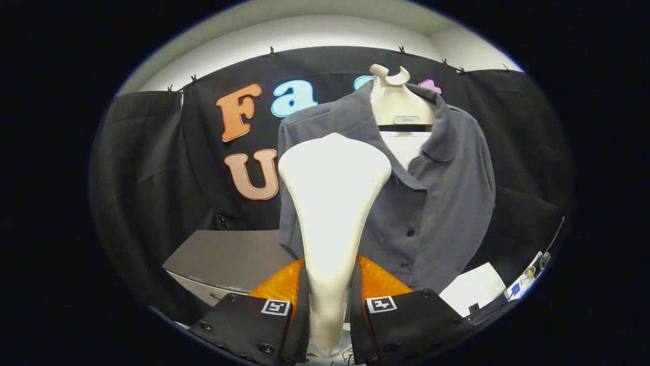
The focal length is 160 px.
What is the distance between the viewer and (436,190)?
0.784 feet

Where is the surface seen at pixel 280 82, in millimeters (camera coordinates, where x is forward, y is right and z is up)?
(700, -275, 669)

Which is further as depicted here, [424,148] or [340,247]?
[424,148]

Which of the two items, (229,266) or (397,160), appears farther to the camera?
(229,266)

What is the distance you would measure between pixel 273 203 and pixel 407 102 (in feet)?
3.135

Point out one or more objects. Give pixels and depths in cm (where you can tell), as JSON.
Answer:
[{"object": "mannequin hanger", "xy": [396, 104]}, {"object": "grey polo shirt", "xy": [447, 203], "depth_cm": 24.3}]

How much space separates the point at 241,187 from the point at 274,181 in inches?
9.73

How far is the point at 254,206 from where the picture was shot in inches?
39.52

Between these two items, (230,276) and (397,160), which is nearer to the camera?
(397,160)

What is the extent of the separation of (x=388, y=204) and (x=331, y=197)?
0.537 feet

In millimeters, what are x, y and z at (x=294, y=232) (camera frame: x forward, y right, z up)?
(246, -56, -83)

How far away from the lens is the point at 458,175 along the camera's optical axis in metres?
0.235

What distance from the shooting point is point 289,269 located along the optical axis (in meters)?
0.109

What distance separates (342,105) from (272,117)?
0.703m

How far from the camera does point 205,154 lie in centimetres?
82.5

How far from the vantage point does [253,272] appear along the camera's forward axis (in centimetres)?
38.6

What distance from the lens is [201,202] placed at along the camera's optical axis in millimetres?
894

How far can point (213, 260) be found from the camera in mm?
412
